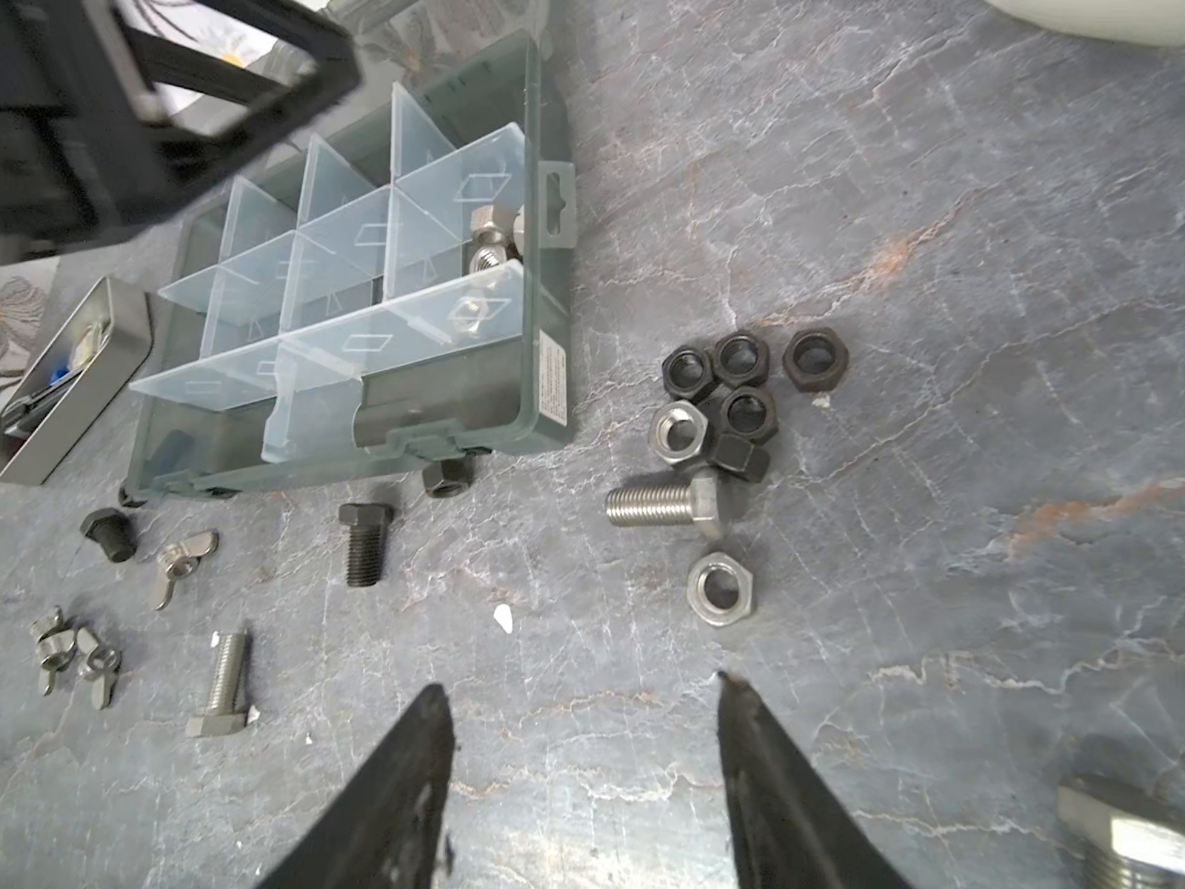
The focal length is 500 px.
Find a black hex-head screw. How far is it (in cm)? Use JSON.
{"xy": [364, 547], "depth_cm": 26.3}
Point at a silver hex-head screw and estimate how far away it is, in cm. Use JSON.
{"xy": [653, 504], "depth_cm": 20.0}
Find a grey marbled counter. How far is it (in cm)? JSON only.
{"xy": [1006, 230], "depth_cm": 18.1}
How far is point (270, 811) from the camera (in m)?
0.268
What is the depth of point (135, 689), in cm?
34.6
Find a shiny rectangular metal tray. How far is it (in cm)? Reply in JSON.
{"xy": [75, 393], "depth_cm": 44.1}
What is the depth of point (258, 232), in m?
0.337
